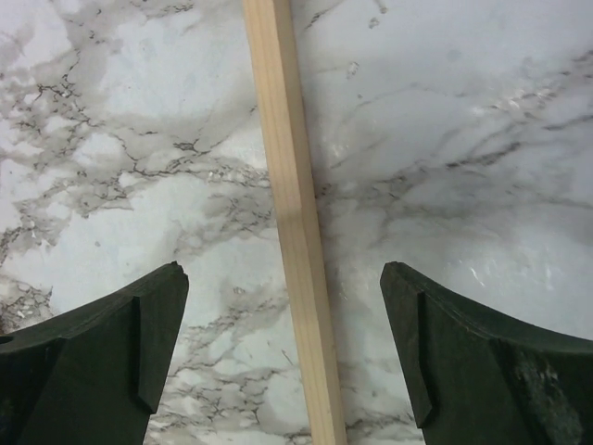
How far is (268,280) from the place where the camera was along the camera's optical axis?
219 millimetres

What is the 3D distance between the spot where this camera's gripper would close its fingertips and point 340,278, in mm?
61

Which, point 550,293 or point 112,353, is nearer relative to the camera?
point 112,353

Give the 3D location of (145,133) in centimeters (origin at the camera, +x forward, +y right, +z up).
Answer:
(22.0, -9.3, 5.5)

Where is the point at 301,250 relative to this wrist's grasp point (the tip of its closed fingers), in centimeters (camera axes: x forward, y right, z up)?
(3.4, 0.7, 0.6)

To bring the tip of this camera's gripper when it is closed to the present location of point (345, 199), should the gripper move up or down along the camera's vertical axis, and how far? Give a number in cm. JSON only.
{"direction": "up", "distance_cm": 3.2}

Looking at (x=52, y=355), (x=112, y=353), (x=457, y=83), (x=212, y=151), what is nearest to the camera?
(x=52, y=355)

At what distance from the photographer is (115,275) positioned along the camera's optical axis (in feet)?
0.858

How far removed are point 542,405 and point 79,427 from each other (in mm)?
89

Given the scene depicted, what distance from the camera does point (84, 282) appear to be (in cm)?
27.5

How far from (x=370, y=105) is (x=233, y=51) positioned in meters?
0.077

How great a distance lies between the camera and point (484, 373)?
2.79 inches

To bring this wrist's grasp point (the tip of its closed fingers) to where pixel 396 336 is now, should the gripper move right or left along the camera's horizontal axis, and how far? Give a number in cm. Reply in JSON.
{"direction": "right", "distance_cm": 4.2}

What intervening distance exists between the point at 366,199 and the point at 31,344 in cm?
14.9

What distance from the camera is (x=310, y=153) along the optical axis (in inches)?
7.43

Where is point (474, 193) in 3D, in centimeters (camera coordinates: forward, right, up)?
(16.8, 8.2, 1.4)

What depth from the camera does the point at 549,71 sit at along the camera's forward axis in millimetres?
147

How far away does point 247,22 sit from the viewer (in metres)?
0.160

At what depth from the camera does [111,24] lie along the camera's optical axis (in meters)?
0.208

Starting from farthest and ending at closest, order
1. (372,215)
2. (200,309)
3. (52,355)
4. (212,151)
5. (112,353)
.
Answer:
(200,309)
(212,151)
(372,215)
(112,353)
(52,355)

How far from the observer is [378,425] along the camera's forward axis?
0.220 metres

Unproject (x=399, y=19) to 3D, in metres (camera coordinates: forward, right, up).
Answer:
(0.159, 0.045, 0.091)

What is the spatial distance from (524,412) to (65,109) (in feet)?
0.922

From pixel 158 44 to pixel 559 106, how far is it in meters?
0.200

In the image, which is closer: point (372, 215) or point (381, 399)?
point (372, 215)

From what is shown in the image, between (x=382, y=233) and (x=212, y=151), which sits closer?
(x=382, y=233)

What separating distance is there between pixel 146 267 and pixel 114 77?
122 millimetres
